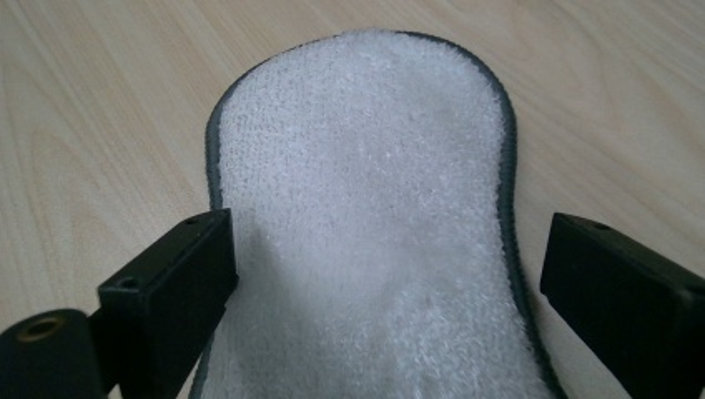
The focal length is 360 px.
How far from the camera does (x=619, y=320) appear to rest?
66 mm

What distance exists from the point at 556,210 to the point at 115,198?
0.15 m

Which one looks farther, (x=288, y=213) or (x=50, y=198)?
(x=50, y=198)

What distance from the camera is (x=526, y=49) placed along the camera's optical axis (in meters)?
0.14

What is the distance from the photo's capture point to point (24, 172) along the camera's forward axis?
0.13 meters

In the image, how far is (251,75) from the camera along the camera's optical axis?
11.5cm

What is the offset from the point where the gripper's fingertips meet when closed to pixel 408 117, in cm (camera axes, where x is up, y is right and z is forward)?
(3.2, 0.9, 0.2)

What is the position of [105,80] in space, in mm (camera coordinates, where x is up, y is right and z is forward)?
(48, -99, 144)

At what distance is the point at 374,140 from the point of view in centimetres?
9.7

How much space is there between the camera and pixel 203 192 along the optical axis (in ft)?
0.41

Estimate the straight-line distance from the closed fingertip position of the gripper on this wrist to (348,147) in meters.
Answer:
0.03

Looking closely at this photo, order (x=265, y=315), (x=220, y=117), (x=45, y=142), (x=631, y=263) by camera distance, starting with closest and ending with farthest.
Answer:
(x=631, y=263) → (x=265, y=315) → (x=220, y=117) → (x=45, y=142)

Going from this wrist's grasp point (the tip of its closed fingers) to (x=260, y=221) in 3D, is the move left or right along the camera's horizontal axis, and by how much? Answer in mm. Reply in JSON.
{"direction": "left", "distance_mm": 33}

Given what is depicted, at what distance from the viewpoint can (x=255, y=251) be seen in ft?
0.30

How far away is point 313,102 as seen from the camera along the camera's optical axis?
0.339ft

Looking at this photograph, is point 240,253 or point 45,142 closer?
point 240,253

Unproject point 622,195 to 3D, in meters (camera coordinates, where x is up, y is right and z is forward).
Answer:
(0.001, 0.086, 0.114)

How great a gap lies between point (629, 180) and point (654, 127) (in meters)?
0.02

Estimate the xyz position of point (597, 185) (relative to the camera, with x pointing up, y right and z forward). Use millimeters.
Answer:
(4, 79, 116)

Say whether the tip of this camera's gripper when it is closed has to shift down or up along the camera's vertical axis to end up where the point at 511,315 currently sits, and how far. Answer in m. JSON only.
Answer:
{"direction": "down", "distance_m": 0.024}

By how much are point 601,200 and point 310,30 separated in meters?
0.12

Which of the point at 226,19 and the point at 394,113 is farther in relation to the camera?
the point at 226,19

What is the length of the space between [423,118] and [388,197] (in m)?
0.04

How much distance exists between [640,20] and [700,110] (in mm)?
41

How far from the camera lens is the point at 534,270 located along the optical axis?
0.11 metres

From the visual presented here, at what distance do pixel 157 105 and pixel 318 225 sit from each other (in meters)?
0.09

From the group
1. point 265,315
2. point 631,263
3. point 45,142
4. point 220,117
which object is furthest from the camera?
point 45,142
